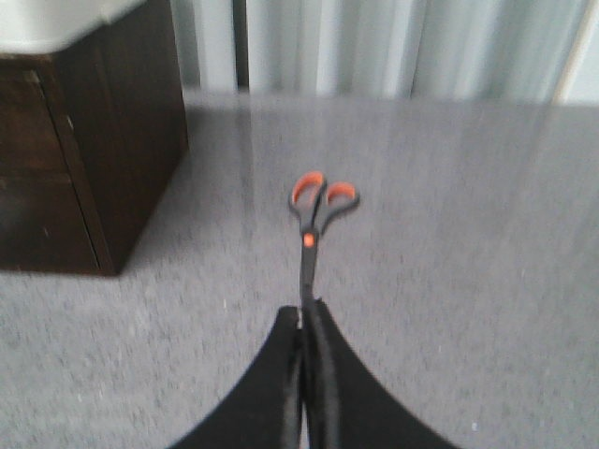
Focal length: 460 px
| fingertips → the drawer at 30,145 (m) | 0.29 |
